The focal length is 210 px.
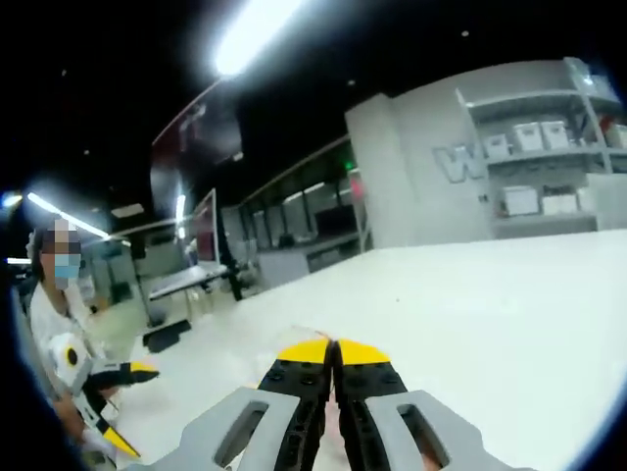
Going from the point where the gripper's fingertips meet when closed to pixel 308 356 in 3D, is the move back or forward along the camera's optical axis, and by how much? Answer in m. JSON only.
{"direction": "back", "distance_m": 0.038}

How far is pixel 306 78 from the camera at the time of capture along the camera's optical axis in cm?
192.8

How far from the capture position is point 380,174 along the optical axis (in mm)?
2534

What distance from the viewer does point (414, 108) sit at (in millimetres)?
2033

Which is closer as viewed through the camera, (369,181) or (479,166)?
(479,166)

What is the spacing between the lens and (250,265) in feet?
10.19

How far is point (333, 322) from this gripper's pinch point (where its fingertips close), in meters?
0.30

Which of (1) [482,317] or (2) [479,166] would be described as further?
(2) [479,166]

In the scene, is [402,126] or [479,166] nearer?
[479,166]

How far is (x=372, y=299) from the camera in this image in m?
0.47

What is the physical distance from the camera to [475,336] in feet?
0.72

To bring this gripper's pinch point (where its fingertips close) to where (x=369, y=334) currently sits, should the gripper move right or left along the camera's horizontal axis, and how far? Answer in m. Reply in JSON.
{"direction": "right", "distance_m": 0.065}

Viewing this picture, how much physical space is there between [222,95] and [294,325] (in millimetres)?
702

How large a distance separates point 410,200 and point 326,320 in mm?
2292

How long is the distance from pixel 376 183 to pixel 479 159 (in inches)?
54.07

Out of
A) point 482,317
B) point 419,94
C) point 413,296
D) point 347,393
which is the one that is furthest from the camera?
point 419,94

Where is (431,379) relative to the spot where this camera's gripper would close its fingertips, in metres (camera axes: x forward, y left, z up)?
(0.054, -0.113, -0.104)

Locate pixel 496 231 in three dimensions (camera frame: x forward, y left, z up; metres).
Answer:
(1.619, -1.773, 0.122)

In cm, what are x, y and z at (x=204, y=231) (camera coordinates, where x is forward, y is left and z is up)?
(65.2, 43.2, 4.2)

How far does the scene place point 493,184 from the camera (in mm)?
1580

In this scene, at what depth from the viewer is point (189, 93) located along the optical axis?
1.49m

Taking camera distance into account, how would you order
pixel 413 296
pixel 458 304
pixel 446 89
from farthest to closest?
1. pixel 446 89
2. pixel 413 296
3. pixel 458 304

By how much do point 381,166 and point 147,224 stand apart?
181.56 inches

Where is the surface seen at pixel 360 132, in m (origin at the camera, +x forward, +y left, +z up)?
(2.581, -0.482, 1.527)

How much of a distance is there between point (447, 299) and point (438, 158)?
2.27 m

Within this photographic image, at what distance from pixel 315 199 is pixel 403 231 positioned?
1.91 meters

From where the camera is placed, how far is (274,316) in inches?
19.54
